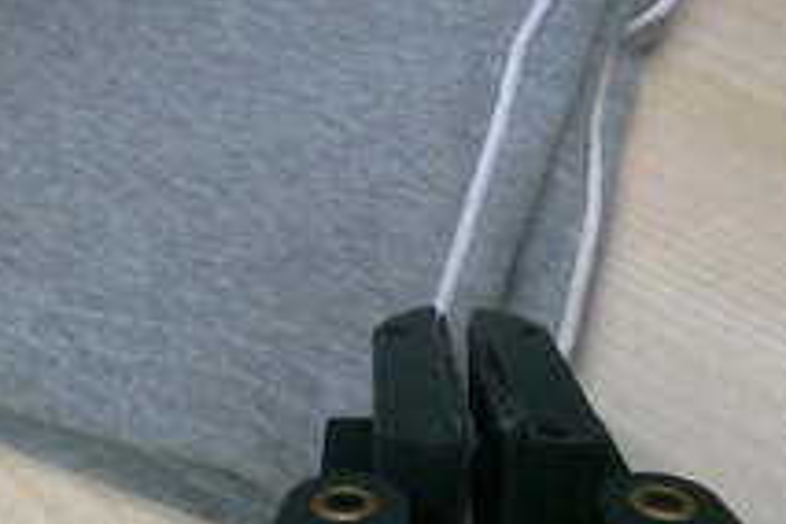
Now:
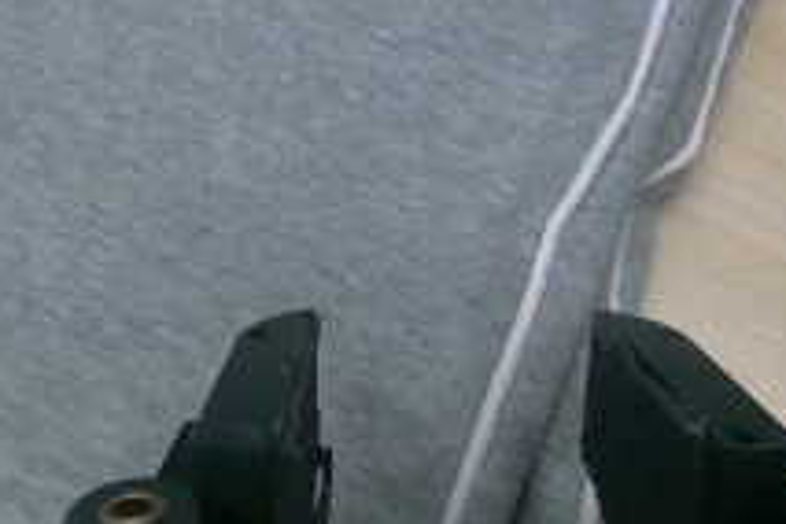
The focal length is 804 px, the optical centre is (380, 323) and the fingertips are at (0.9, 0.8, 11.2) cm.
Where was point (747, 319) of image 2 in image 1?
[725, 154]
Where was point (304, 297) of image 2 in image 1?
[308, 144]
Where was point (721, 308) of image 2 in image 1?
[701, 145]
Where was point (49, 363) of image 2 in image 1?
[78, 213]
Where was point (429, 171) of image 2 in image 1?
[423, 27]
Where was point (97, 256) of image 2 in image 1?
[118, 122]
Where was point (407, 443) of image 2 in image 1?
[406, 261]
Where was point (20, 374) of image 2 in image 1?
[52, 224]
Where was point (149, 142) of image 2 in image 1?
[160, 21]
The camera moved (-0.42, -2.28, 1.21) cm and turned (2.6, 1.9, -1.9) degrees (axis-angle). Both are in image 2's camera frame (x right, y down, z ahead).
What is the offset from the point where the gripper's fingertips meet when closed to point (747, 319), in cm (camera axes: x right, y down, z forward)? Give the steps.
In image 1: (725, 154)
Lens distortion: small
Without the rotation = (725, 154) rotated by (-2.6, -1.9, 1.9) degrees = (696, 205)
Parallax in y = 205 - 319 = -114 px
Pixels from centre = 205 - 323 = -118 px
Depth = (focal length * move down - pixels from centre * move ahead) / parallax = (804 * (-2.28) - (-118) * 1.21) / (-114) = (-1833.12 - (-142.78)) / (-114) = -1690.34 / (-114) = 14.8 cm
Right of the camera = (x - centre x) * depth / focal length = (747 - 380) * 14.8 / 804 = 6.8 cm
Down from the camera = (y - centre y) * depth / focal length = (319 - 323) * 14.8 / 804 = -0.1 cm
Offset = (right, down, depth) - fingertips = (6.8, -0.1, 14.8) - (0.9, 0.8, 11.2) = (5.9, -0.9, 3.6) cm
Is that point where the fingertips would close? no
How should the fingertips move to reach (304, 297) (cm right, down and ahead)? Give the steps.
In image 1: (308, 144)
Lens distortion: small
Without the rotation = (308, 144) rotated by (-2.6, -1.9, 1.9) degrees = (287, 179)
Parallax in y = 179 - 297 = -118 px
Pixels from centre = 179 - 323 = -144 px
Depth = (focal length * move down - pixels from centre * move ahead) / parallax = (804 * (-2.28) - (-144) * 1.21) / (-118) = (-1833.12 - (-174.24)) / (-118) = -1658.88 / (-118) = 14.1 cm
Right of the camera = (x - centre x) * depth / focal length = (304 - 380) * 14.1 / 804 = -1.3 cm
Down from the camera = (y - centre y) * depth / focal length = (297 - 323) * 14.1 / 804 = -0.5 cm
Offset = (right, down, depth) - fingertips = (-1.3, -0.5, 14.1) - (0.9, 0.8, 11.2) = (-2.2, -1.3, 2.9) cm
Is that point where the fingertips would close? no
